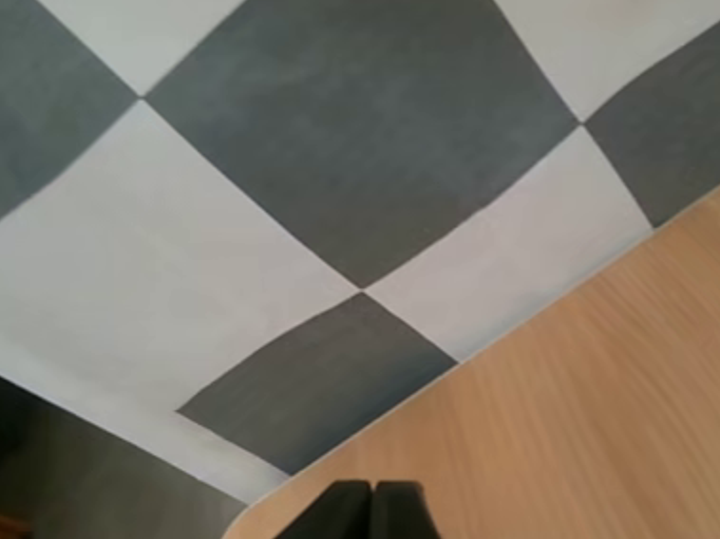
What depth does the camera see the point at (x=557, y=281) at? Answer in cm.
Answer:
45.1 cm
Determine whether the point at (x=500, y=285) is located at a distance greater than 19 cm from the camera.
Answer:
yes
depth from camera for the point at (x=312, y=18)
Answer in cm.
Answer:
34.6 cm
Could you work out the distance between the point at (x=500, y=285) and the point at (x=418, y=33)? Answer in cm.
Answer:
16.3 cm
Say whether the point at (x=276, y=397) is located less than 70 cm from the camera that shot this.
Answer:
yes
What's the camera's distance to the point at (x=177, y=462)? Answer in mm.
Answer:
525 mm
